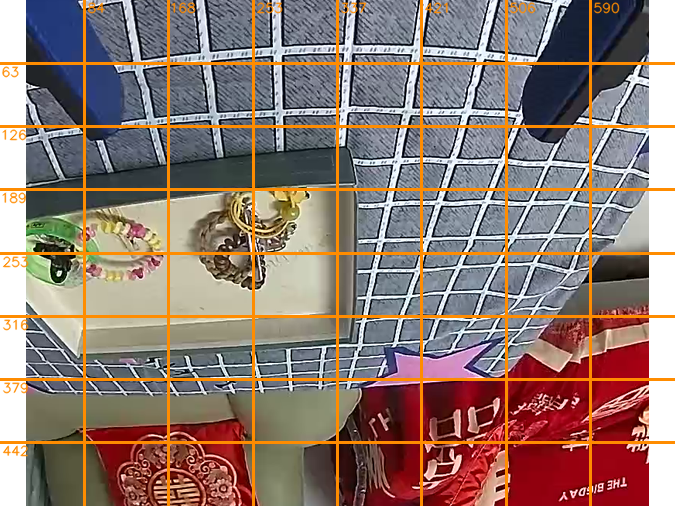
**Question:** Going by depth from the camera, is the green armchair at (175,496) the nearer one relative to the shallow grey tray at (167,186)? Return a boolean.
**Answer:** false

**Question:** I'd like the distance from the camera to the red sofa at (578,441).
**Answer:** 56.8 in

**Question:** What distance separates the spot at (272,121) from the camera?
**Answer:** 11.1 in

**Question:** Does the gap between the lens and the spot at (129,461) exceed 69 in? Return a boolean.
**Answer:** false

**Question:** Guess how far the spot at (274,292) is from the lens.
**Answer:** 16.8 in

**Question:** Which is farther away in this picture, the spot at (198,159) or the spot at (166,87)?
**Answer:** the spot at (198,159)

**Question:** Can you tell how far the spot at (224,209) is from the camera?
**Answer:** 13.2 in

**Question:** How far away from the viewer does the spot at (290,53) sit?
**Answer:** 9.7 in

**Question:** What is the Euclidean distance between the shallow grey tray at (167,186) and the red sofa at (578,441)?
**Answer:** 65.4 in

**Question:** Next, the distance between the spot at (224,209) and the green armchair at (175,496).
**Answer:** 37.9 in

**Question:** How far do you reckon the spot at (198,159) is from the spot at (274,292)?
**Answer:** 6.4 in

